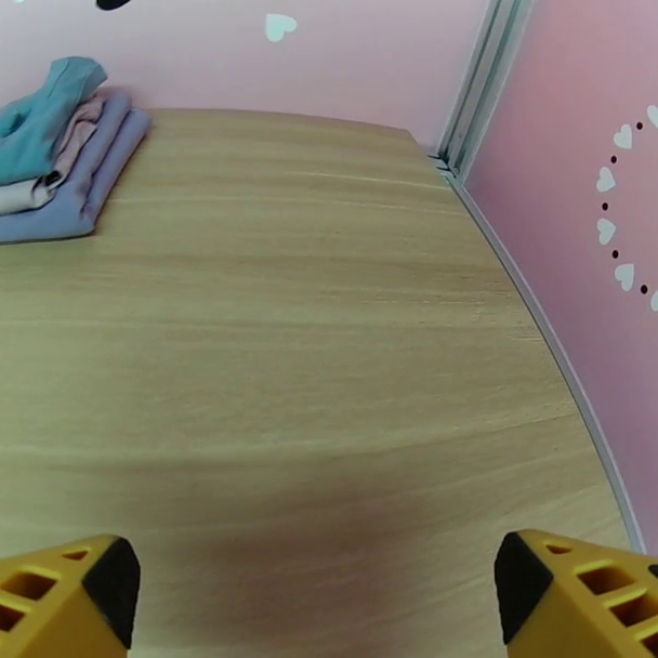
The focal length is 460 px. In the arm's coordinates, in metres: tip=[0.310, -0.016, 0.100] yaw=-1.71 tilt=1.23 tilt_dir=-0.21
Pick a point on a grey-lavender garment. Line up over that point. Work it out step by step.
Grey-lavender garment: at (69, 215)
Spot straight below the gripper: (272, 619)
Offset right in the image: about -0.151 m
Offset up in the image: about 0.213 m
Image right, in the arm's axes = (cos(yaw), sin(yaw)) = (cos(-1.71), sin(-1.71)) = (-0.139, -0.990)
Image up, in the arm's axes = (-sin(yaw), cos(yaw)) = (0.990, -0.139)
Move = offset right * image right + offset up * image up = -0.151 * (-0.139, -0.990) + 0.213 * (0.990, -0.139) = (0.232, 0.120) m
Goal = tip + move = (0.310, -0.016) + (0.232, 0.120) = (0.542, 0.104) m
Length of the move = sqrt(0.232^2 + 0.120^2) = 0.261 m
Already lined up (within 0.02 m)? 0.261 >= 0.02, so no
